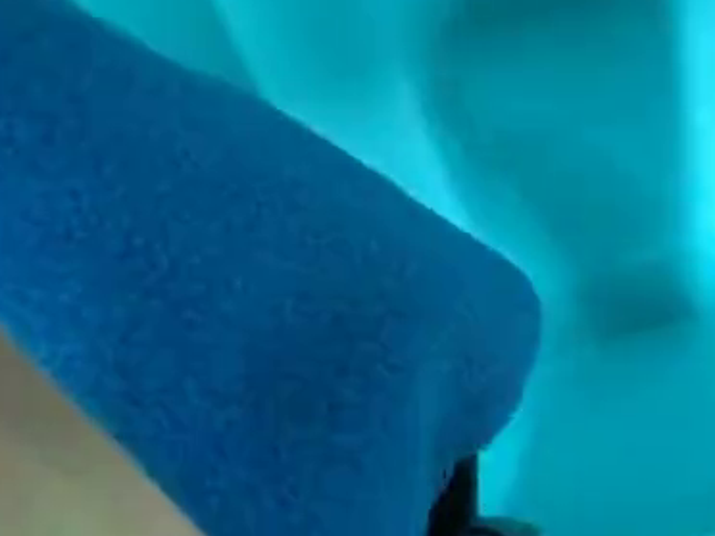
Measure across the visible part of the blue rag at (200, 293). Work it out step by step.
Physical size ≈ 5.5 cm
Edges: (85, 406), (344, 154)
Apparent size = √((344 - 85)² + (406 - 154)²) = 361 px
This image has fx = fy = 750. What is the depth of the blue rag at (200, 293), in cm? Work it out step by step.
Distance = focal length · physical size / apparent size = 750 · 5.5 / 361 = 11.4 cm
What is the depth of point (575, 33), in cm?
24.8
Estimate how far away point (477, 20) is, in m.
0.244
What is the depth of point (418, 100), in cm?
25.7
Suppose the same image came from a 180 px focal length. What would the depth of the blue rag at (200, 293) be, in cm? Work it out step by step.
Distance = focal length · physical size / apparent size = 180 · 5.5 / 361 = 2.7 cm
